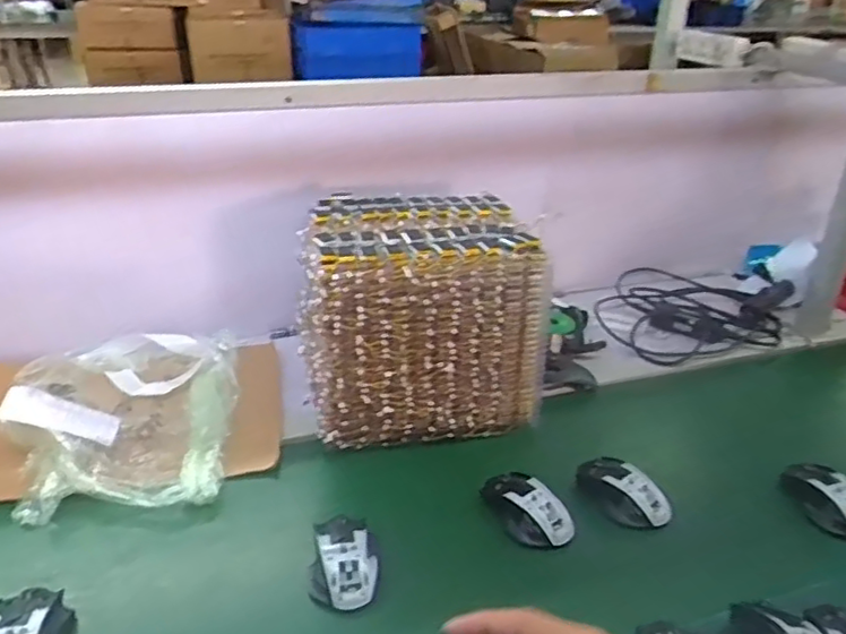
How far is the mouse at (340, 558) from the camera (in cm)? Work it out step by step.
Opposite edges: (344, 515), (344, 612)
Real size ≈ 10.2 cm
Size in the image = 612 - 515 = 97 px
Focal length ≈ 690 px
Distance from the camera = focal length × real size / size in the image = 690 × 10.2 / 97 = 72.6 cm
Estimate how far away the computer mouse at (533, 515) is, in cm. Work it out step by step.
Opposite edges: (495, 475), (563, 546)
Real size ≈ 11.2 cm
Size in the image = √((563 - 495)² + (546 - 475)²) = 98 px
Distance from the camera = focal length × real size / size in the image = 690 × 11.2 / 98 = 78.9 cm
